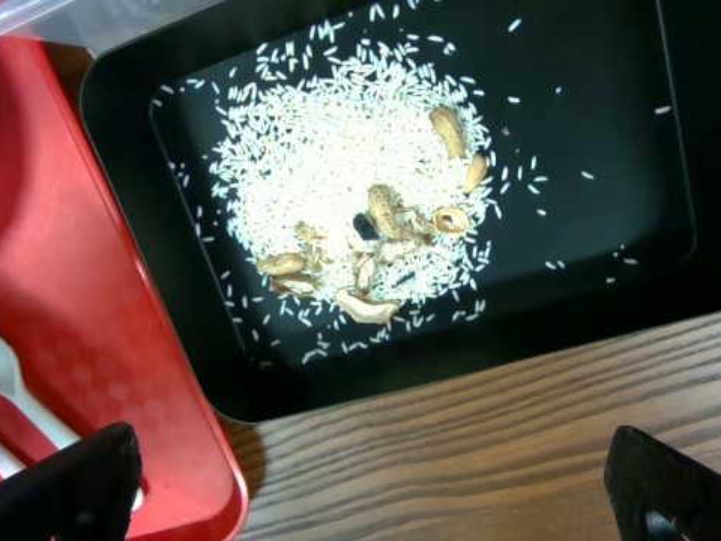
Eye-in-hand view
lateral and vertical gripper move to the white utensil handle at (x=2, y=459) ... 9.6 inches left, 6.8 inches down.
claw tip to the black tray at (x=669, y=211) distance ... 8.4 inches.
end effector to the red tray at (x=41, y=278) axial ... 7.1 inches.
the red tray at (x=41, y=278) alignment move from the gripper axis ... 7.6 inches left, 2.0 inches down.
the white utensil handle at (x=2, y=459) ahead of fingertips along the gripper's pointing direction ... 6.4 inches.
